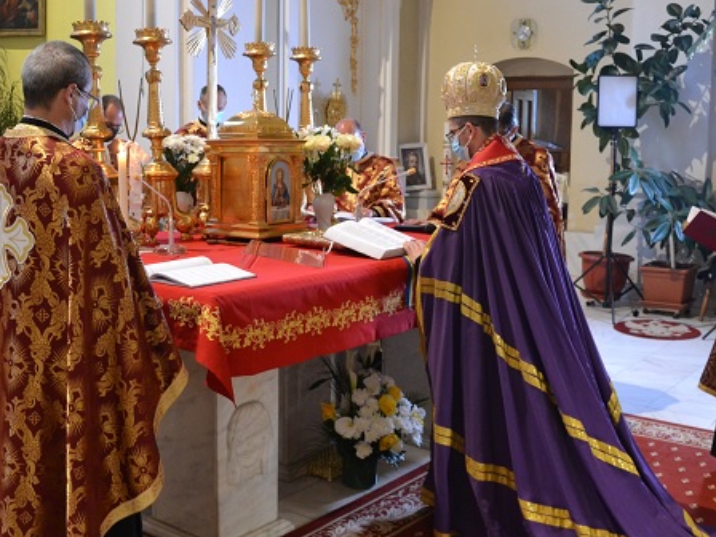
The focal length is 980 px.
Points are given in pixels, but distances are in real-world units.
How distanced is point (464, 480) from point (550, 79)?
9.01m

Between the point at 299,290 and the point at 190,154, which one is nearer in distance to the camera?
the point at 299,290

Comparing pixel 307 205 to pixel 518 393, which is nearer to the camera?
pixel 518 393

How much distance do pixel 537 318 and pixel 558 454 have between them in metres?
0.56

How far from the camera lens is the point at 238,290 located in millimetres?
3689

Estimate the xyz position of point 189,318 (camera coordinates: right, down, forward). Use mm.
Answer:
(-631, 189, 3656)

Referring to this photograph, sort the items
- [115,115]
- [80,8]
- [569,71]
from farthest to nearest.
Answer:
1. [569,71]
2. [80,8]
3. [115,115]

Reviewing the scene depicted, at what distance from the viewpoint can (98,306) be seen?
3111 mm

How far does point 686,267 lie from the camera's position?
33.5 ft

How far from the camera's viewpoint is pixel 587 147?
38.3 feet

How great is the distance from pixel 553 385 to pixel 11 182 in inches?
87.2

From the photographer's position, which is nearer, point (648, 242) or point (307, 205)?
point (307, 205)

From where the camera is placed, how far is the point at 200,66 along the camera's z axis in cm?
968

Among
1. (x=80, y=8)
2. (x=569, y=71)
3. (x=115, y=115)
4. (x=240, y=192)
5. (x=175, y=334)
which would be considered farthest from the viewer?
(x=569, y=71)

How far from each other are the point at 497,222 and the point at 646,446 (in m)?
2.41

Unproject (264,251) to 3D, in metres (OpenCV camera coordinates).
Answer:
(-0.42, -0.08, 4.40)

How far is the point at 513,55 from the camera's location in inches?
488

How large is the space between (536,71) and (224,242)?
28.0 ft

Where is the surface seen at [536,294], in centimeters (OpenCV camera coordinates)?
(73, 11, 404)

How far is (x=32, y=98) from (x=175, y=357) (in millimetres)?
964

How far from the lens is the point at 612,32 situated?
1013 cm

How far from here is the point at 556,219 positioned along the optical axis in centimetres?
616

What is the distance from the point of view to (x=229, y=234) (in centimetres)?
483
